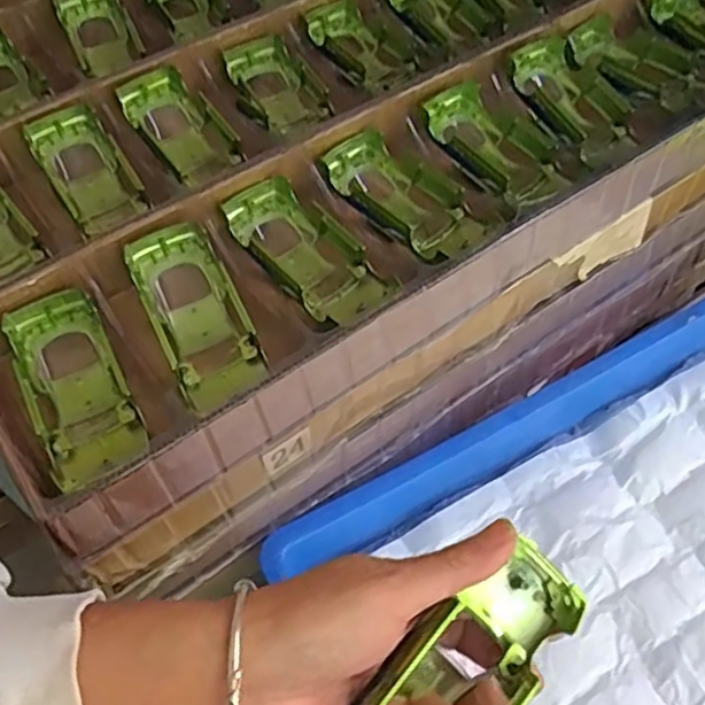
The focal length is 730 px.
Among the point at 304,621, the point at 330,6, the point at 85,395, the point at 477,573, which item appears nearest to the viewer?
the point at 304,621

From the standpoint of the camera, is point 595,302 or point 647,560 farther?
point 595,302

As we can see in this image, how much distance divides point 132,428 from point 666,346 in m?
0.425

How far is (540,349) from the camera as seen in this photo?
1.898ft

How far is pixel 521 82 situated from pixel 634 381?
26.0 centimetres

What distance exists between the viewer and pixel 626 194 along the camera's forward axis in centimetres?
49.9

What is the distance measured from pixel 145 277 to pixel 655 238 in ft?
1.289

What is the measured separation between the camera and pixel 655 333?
0.577 metres

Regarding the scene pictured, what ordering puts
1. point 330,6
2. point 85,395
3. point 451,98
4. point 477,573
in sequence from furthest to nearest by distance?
1. point 330,6
2. point 451,98
3. point 85,395
4. point 477,573

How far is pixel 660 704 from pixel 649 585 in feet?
0.251

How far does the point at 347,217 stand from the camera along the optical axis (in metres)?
0.512

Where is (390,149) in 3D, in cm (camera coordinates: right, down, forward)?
(2.8, -15.0, 53.8)

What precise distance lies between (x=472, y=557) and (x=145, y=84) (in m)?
0.435

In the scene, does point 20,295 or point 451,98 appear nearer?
point 20,295

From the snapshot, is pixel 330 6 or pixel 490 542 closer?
pixel 490 542

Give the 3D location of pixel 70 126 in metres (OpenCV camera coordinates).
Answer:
(-0.207, -0.165, 0.533)

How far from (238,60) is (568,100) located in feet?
0.875

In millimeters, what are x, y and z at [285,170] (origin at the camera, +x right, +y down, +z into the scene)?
(-46, -125, 499)

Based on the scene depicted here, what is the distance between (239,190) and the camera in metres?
0.486

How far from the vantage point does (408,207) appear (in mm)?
515

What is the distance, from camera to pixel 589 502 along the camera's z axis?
542 mm

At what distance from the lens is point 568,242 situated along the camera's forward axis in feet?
1.611

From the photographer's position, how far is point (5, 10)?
0.605m
